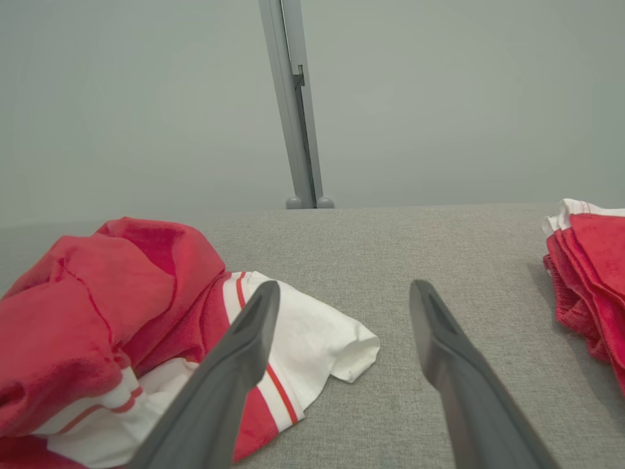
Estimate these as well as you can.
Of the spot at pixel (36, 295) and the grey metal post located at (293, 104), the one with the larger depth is the grey metal post located at (293, 104).
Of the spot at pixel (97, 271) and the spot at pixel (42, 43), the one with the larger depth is the spot at pixel (42, 43).
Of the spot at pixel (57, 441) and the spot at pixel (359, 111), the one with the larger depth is the spot at pixel (359, 111).
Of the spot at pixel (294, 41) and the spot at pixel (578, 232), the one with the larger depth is the spot at pixel (294, 41).
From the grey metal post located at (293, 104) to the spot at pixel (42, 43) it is 50.9 centimeters.
